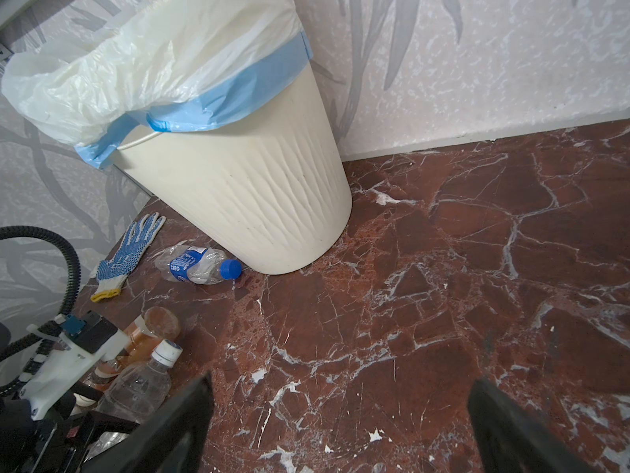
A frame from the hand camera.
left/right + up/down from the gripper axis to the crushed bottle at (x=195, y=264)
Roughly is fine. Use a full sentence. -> The alignment correction needed for the crushed bottle at (x=195, y=264) in the gripper frame is 23 cm to the left and 15 cm down.
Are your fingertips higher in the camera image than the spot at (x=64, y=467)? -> Yes.
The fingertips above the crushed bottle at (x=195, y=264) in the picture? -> No.
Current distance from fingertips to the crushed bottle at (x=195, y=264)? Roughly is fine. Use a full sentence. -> The distance from the fingertips to the crushed bottle at (x=195, y=264) is 42 cm.
